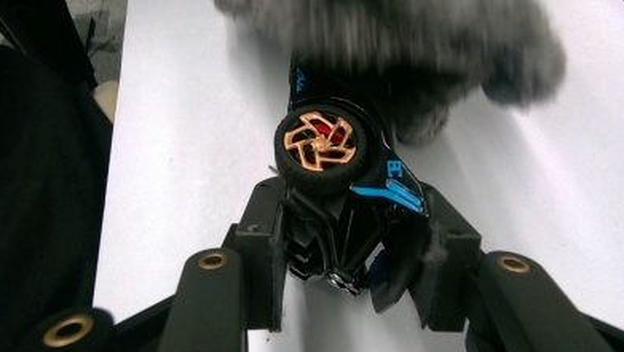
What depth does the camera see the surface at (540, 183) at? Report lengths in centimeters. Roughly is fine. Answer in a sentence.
Along the camera's viewing axis, the surface at (540, 183) is 15 centimeters out.
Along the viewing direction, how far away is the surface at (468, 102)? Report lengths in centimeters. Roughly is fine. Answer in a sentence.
The distance from the camera to the surface at (468, 102) is 17 centimeters.
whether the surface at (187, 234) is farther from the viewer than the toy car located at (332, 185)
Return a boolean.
True
